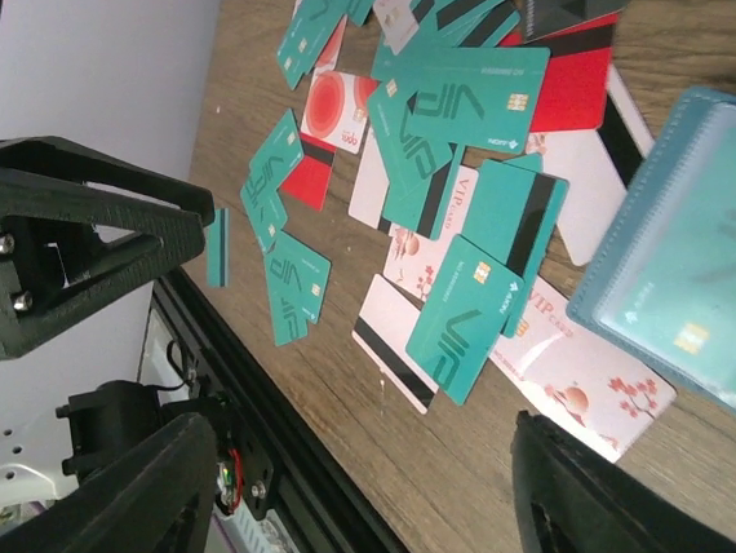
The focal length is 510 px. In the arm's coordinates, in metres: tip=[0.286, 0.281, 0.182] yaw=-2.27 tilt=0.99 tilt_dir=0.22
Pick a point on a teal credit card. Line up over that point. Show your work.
Teal credit card: at (475, 291)
Where the gripper would land: (678, 375)
Gap right in the image ~ -0.103 m
Gap up in the image ~ 0.036 m
Image right, in the arm's axes = (cos(yaw), sin(yaw)) = (cos(-2.27), sin(-2.27)) = (-0.644, -0.765)
Image up, in the arm's axes = (-sin(yaw), cos(yaw)) = (0.765, -0.644)
Move = gap right * image right + gap up * image up = -0.103 * (-0.644, -0.765) + 0.036 * (0.765, -0.644) = (0.094, 0.056) m
Target = tip + move = (0.286, 0.281) + (0.094, 0.056) = (0.380, 0.337) m
Length of the move = sqrt(0.094**2 + 0.056**2) = 0.109 m
Lined up before the move (within 0.02 m)? 0.109 >= 0.02, so no
